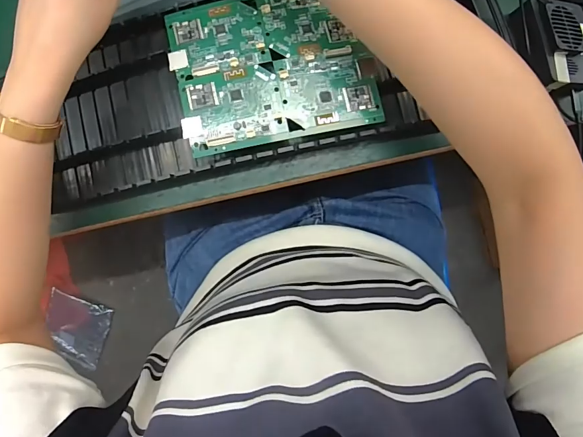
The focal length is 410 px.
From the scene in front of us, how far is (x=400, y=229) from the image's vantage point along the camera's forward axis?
452 millimetres

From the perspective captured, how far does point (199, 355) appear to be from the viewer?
0.897 feet

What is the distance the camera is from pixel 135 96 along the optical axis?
12.35 inches

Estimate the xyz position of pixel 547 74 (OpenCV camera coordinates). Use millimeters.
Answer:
(227, -116, 284)

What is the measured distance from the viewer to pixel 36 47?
0.183 metres

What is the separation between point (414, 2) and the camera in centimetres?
19.1

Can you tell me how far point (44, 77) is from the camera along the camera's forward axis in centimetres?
19.0

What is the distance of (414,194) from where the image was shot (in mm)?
473

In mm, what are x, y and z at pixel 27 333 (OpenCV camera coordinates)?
(-188, 87, 244)

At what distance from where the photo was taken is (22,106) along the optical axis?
7.44 inches

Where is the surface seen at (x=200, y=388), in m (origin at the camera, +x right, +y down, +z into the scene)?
(-0.057, 0.115, 0.252)

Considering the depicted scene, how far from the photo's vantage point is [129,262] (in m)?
1.085
